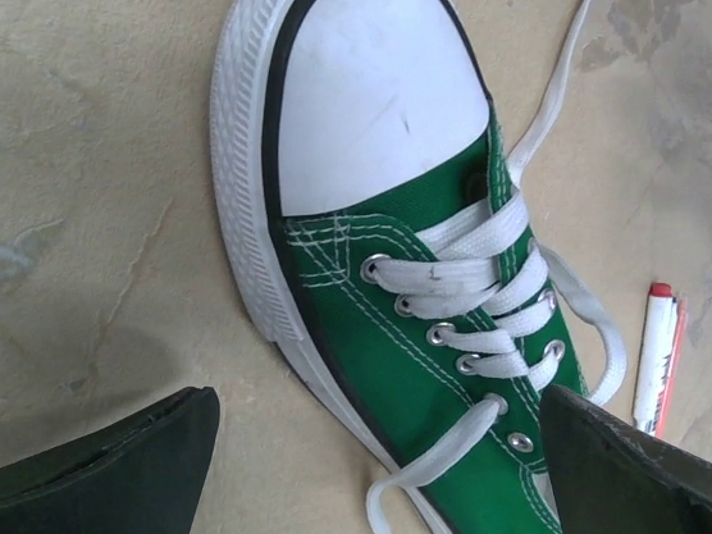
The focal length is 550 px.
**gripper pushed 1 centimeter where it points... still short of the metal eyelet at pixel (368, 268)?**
yes

